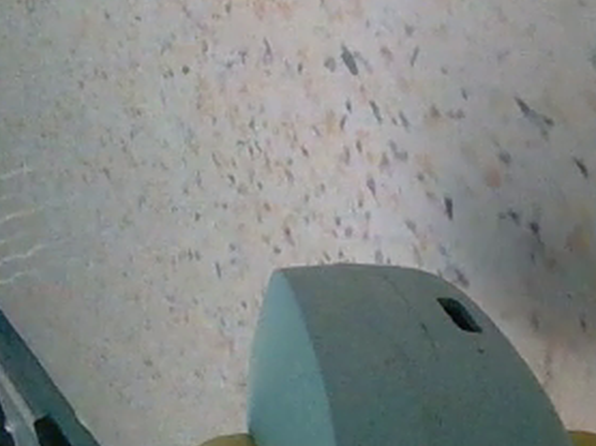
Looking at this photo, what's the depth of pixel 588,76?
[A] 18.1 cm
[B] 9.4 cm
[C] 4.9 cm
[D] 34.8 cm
B
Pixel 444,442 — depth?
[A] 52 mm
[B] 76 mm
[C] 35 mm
B
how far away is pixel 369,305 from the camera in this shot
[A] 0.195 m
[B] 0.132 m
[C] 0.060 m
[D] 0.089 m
D
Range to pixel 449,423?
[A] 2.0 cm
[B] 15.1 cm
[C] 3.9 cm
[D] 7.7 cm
D
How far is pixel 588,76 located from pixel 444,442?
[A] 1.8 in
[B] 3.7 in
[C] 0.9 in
A
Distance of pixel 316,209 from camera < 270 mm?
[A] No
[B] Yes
B
